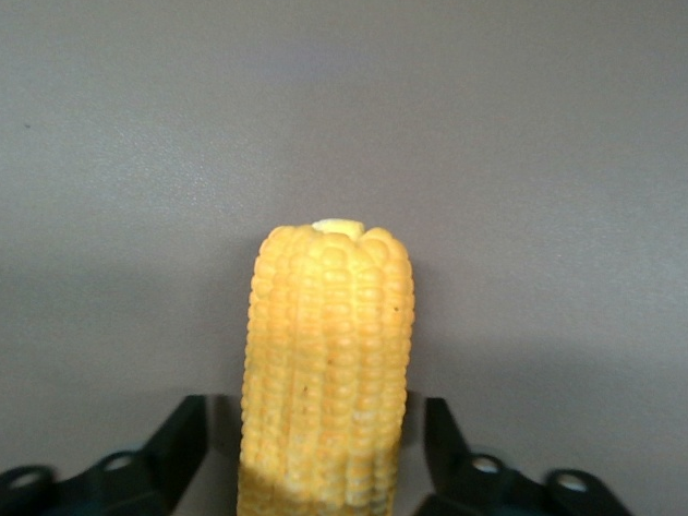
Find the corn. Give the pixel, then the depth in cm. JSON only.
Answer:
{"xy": [328, 356], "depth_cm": 11.1}

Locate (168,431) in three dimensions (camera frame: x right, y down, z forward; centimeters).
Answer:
(-5.3, 5.2, 12.6)

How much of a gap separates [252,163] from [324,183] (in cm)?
2.8

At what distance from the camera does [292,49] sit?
0.159 metres

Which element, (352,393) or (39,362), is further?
(39,362)

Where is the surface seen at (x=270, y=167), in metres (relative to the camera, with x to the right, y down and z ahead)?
(-0.027, -0.034, 0.158)

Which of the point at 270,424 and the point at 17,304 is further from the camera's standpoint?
the point at 17,304

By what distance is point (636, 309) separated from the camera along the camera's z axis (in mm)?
155

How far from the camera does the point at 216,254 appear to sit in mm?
158

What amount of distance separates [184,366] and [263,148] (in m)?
0.086

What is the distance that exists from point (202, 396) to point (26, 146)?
0.116 m

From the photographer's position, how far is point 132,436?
156 millimetres

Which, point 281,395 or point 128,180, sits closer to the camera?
point 281,395

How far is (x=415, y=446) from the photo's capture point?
155mm

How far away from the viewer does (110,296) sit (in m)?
0.158

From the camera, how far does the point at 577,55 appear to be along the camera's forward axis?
158 mm

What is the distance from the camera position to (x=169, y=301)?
157 millimetres

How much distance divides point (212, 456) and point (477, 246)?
0.126 meters
